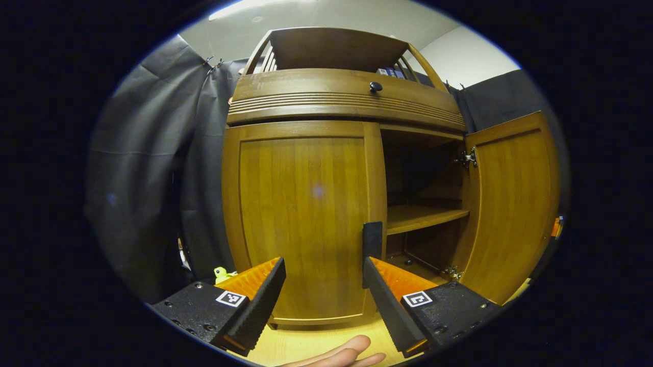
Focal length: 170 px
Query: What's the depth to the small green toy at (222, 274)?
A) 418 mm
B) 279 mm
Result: B) 279 mm
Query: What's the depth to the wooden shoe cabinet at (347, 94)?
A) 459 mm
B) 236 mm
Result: B) 236 mm
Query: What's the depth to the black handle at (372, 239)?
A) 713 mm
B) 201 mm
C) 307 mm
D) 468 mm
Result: B) 201 mm
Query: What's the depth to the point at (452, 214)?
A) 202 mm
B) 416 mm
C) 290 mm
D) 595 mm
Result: C) 290 mm
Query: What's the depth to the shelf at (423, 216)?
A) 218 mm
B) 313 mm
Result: B) 313 mm
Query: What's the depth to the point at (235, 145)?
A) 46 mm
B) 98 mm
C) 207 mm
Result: C) 207 mm
